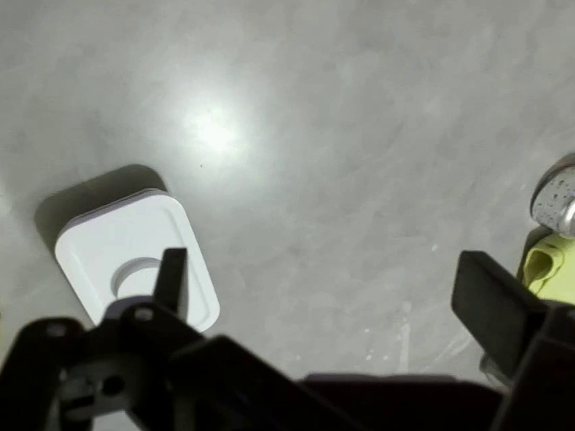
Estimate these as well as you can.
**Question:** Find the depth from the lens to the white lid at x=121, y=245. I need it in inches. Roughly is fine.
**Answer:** 16

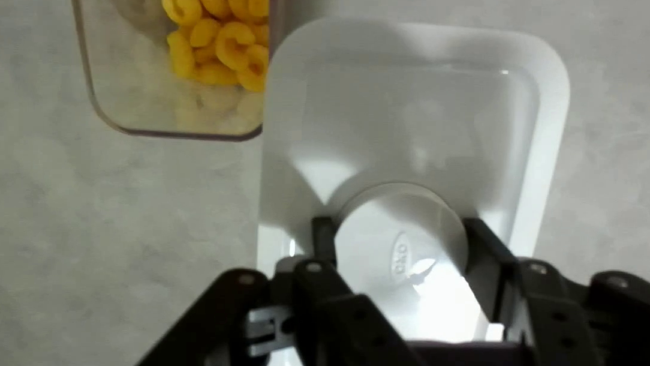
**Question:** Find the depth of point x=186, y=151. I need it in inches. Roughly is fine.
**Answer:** 16

